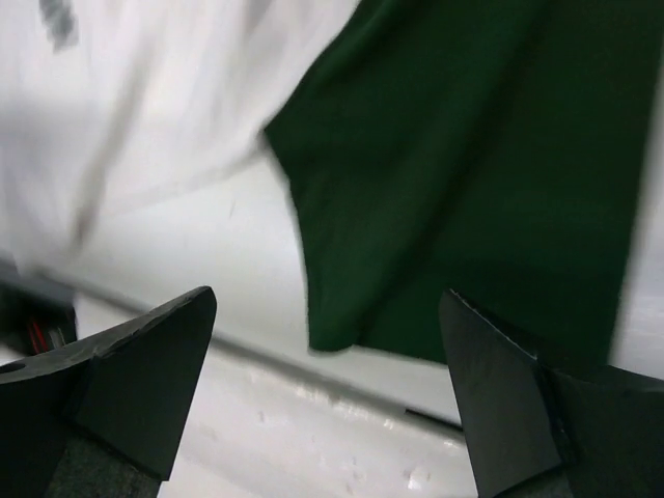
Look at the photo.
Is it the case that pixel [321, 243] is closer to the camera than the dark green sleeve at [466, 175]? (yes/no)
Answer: no
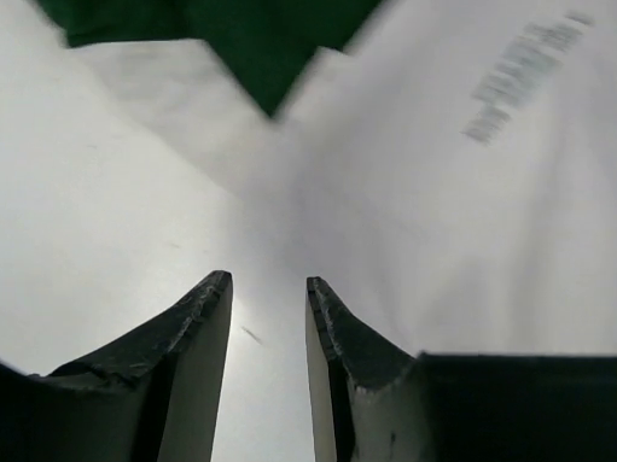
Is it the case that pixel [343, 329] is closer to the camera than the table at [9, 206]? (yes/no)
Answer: yes
